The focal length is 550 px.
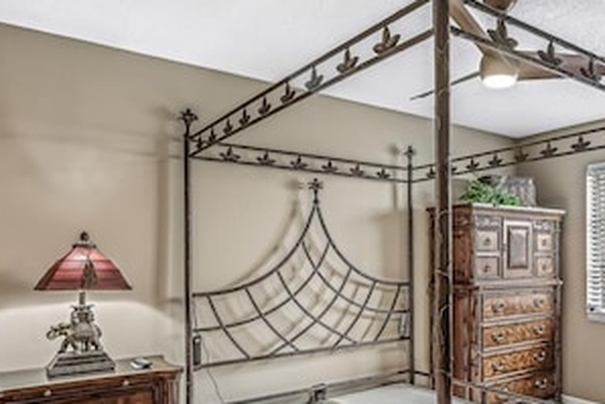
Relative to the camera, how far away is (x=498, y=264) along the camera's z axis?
397 centimetres

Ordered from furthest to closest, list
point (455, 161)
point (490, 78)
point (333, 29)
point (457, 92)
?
point (455, 161) → point (457, 92) → point (333, 29) → point (490, 78)

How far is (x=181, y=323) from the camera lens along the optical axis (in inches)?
136

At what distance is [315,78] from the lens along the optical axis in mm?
2221

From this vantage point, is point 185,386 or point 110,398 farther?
point 185,386

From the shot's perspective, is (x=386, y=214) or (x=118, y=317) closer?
(x=118, y=317)

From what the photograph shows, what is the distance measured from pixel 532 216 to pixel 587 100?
999 millimetres

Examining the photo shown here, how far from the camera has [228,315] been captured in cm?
358

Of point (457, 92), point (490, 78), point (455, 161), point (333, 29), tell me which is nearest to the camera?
point (490, 78)

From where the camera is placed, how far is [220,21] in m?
2.97

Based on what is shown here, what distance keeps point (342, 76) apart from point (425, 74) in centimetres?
169

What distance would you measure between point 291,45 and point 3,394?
213 cm

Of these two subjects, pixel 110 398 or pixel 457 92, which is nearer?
pixel 110 398

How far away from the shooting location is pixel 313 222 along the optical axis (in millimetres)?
3931

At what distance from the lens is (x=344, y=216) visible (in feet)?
13.3

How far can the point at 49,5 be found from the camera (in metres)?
2.94

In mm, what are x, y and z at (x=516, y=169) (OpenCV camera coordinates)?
(2067, -321, 5012)

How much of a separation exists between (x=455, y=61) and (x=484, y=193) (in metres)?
1.32

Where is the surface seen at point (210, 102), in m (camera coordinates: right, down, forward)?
(-0.52, -0.60, 3.70)

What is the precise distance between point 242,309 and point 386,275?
46.3 inches

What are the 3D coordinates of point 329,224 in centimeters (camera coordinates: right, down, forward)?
(22, 17, 399)

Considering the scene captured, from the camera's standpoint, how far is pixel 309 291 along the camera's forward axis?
3854 millimetres

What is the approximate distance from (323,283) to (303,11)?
187 cm
